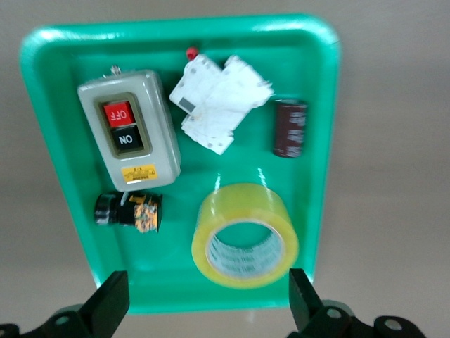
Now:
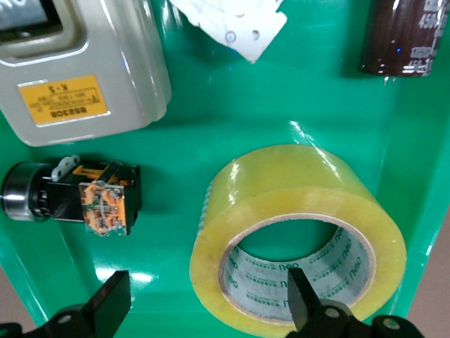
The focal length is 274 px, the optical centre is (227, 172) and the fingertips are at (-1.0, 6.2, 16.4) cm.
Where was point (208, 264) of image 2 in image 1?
[201, 246]
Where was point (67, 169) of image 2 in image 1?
[126, 198]
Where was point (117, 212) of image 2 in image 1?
[153, 220]
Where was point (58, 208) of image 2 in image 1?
[121, 218]
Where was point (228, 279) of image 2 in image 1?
[211, 255]
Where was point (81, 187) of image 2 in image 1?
[135, 208]
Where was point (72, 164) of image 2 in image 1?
[127, 195]
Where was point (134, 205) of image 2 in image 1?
[160, 216]
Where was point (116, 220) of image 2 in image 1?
[152, 224]
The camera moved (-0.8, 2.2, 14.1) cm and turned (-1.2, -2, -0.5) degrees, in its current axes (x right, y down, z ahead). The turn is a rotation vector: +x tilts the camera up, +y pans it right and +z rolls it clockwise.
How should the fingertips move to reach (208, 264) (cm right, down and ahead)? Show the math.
Same point in image 1: (201, 246)
Lens distortion: small
Without the rotation = (201, 246) rotated by (1.2, 2, 0.5) degrees = (210, 239)
Disparity in y = 239 − 264 = -25 px
Pixels from centre = 239 − 172 = 67 px
Depth = (focal length × move down − pixels from centre × move ahead) / disparity = (274 × 2.2 − 67 × 14.1) / (-25) = (602.8 − 944.7) / (-25) = -341.9 / (-25) = 13.7 cm
Right of the camera = (x − centre x) × depth / focal length = (208 − 227) × 13.7 / 274 = -1.0 cm
Down from the camera = (y − centre y) × depth / focal length = (264 − 172) × 13.7 / 274 = 4.6 cm
Offset = (right, down, depth) − fingertips = (-1.0, 4.6, 13.7) − (-1.0, 6.2, 16.4) = (0.0, -1.6, -2.7) cm
Is that point where the fingertips would close? maybe
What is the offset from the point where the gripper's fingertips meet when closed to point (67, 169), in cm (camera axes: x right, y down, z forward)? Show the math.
Same point in image 1: (126, 198)
Lens distortion: small
Without the rotation = (126, 198) rotated by (1.2, 2, 0.5) degrees = (137, 191)
Disparity in x = 137 − 67 = 70 px
Pixels from centre = 137 − 227 = -90 px
Depth = (focal length × move right − pixels from centre × move ahead) / disparity = (274 × (-0.8) − (-90) × 14.1) / 70 = (-219.2 − (-1269)) / 70 = 1049.8 / 70 = 15.0 cm
Right of the camera ≈ -8.9 cm
Down from the camera ≈ -0.1 cm
Offset = (right, down, depth) − fingertips = (-8.9, -0.1, 15.0) − (-1.0, 6.2, 16.4) = (-7.9, -6.3, -1.4) cm
Is that point where the fingertips would close? no
